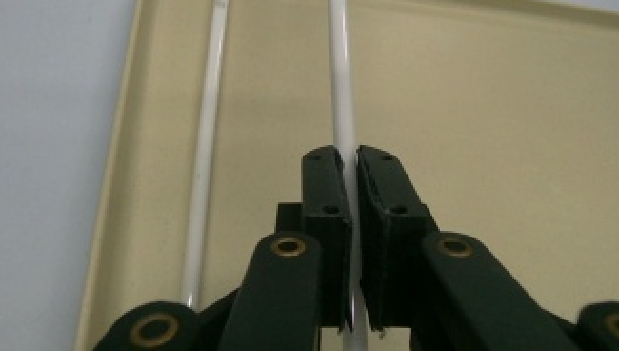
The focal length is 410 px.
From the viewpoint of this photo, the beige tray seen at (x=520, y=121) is 22.0 centimeters away.
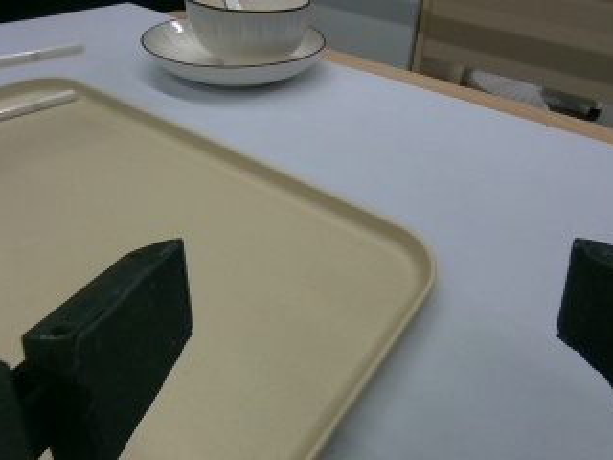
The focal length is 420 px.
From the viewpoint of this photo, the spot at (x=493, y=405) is 16.2 centimeters away.
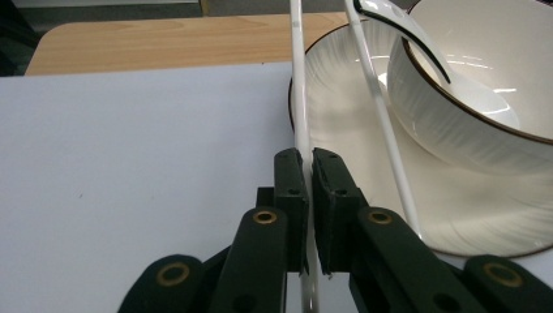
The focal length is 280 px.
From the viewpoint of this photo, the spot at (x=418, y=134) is 15.2 centimeters away.
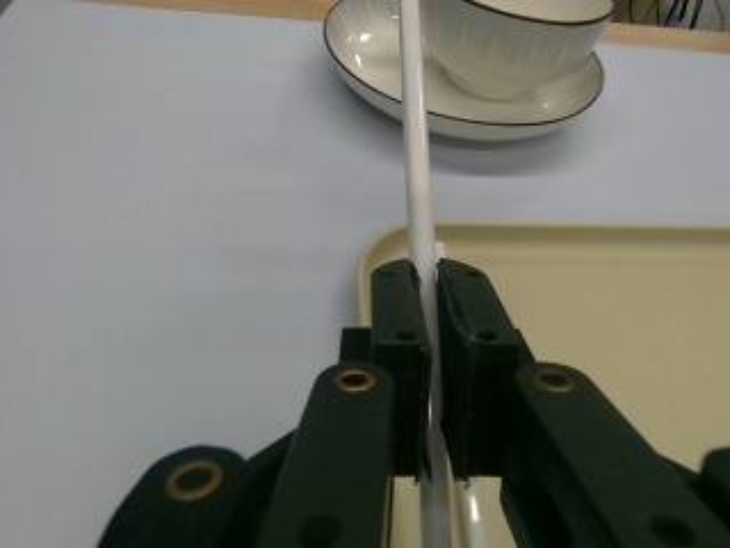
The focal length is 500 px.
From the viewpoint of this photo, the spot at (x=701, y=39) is 47.9 centimeters away.
